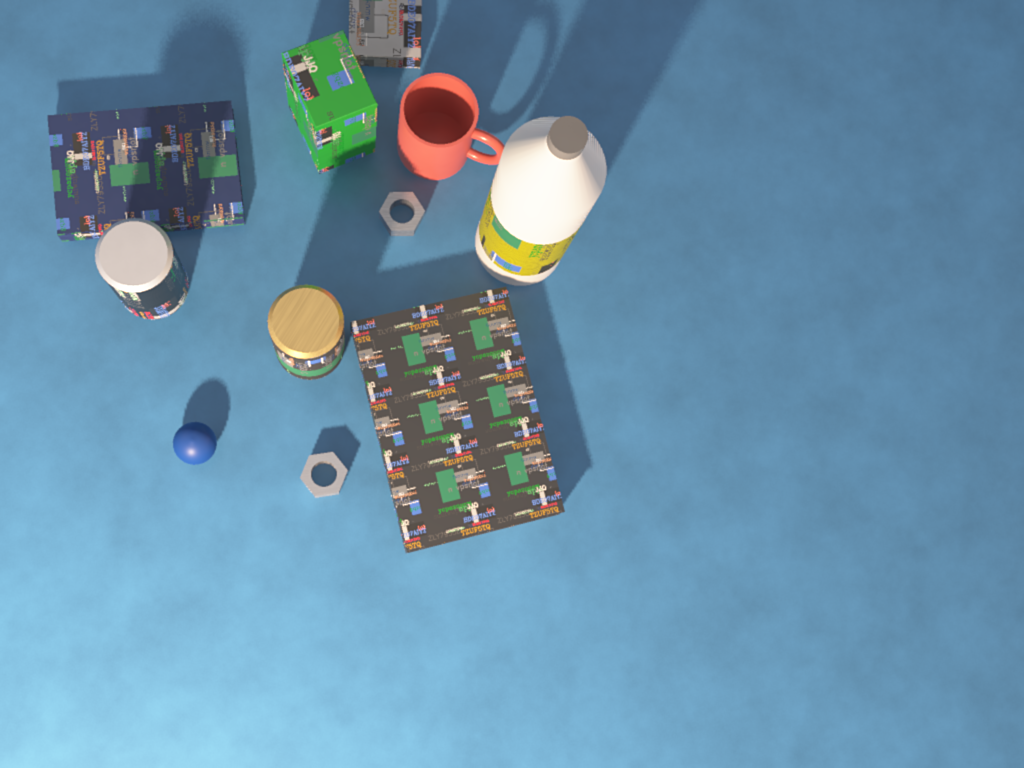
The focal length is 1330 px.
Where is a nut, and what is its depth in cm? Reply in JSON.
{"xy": [320, 460], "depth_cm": 124.8}
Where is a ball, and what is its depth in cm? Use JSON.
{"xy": [194, 443], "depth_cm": 121.8}
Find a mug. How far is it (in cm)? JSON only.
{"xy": [441, 121], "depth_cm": 133.2}
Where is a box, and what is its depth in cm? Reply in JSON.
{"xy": [330, 101], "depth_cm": 119.0}
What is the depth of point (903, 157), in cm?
138.9
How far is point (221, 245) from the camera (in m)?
1.290
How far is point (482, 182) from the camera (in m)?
1.331
